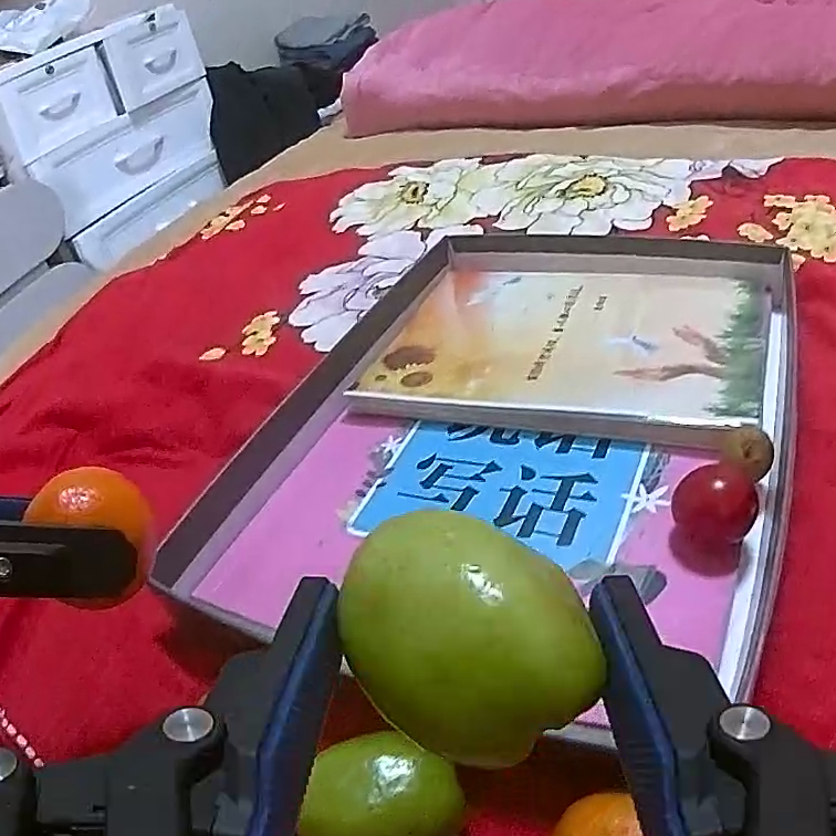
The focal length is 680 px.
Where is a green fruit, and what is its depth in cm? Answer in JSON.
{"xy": [467, 635], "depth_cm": 9.3}
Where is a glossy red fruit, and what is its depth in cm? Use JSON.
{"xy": [712, 500], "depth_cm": 23.1}
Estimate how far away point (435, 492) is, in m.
0.296
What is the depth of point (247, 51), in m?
2.021
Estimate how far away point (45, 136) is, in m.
1.155
